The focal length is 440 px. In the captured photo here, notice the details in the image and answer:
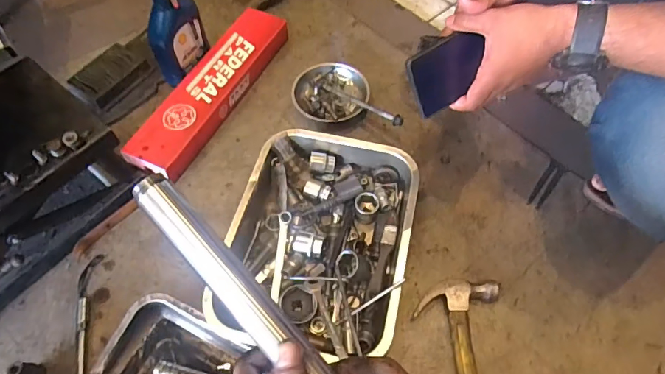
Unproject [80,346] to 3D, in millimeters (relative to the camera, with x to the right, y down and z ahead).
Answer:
(-370, 234, 639)

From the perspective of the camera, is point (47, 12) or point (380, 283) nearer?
point (380, 283)

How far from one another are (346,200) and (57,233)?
472 millimetres

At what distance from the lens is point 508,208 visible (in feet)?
2.510

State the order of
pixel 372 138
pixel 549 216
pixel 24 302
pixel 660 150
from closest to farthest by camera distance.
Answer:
pixel 660 150 → pixel 24 302 → pixel 549 216 → pixel 372 138

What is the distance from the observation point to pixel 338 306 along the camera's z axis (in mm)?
658

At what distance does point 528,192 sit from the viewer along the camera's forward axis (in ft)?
2.563

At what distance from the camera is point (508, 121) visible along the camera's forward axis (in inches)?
37.00

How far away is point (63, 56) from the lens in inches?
39.17

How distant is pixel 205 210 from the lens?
0.752 metres

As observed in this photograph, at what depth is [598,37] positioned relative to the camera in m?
0.433

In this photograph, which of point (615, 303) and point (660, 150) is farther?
point (615, 303)

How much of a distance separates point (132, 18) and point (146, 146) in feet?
1.642

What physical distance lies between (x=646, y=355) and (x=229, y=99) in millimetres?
817

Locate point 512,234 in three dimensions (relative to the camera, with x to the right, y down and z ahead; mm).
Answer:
(307, 81, 742)

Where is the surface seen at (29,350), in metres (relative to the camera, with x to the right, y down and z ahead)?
(-0.454, 0.246, 0.653)

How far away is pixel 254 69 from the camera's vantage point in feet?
2.962

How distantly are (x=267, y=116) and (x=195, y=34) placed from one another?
21.6 cm

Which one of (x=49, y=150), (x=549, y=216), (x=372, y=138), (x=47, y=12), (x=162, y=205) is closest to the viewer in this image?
(x=162, y=205)

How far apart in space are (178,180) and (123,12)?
56.9 cm

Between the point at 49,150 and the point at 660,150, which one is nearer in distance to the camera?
the point at 660,150

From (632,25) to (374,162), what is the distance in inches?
16.52

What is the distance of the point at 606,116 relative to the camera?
50.7cm
